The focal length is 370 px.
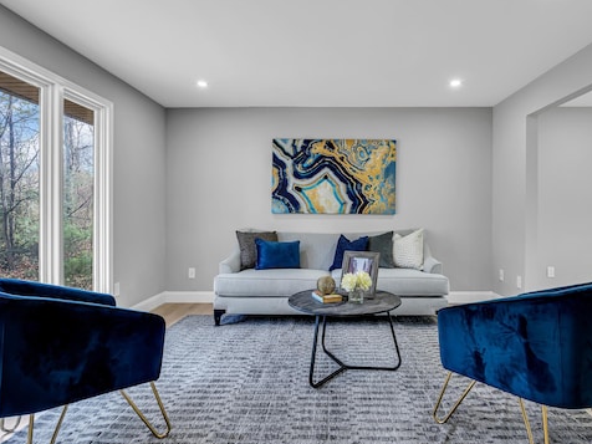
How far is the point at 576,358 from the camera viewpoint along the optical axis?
4.53 ft

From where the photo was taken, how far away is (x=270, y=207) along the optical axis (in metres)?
4.57

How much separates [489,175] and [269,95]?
9.13 feet

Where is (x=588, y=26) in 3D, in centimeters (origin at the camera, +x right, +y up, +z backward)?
(197, 132, -229)

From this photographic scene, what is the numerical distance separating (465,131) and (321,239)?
2.20 m

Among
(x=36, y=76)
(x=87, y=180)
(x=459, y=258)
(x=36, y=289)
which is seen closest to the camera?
(x=36, y=289)

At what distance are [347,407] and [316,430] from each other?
0.91 ft

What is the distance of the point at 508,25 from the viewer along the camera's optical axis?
91.6 inches

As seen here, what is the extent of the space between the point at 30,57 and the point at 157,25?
901 millimetres

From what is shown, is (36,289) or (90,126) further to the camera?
(90,126)

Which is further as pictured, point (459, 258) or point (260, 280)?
point (459, 258)

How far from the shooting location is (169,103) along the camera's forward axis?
4.50 meters

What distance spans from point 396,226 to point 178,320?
2.63 meters

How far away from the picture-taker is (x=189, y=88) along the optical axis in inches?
153

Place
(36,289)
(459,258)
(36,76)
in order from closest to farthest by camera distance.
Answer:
(36,289) → (36,76) → (459,258)

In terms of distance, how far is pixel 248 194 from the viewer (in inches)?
181

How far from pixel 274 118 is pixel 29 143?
8.21 ft

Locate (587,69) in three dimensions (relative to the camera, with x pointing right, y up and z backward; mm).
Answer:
(2225, 1167, -2600)

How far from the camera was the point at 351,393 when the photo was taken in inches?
87.6

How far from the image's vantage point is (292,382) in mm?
2401

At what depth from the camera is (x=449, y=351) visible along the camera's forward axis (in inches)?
71.3

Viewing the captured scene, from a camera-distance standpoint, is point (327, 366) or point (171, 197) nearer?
point (327, 366)

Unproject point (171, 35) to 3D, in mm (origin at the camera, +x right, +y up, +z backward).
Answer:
(-884, 1341, -2705)
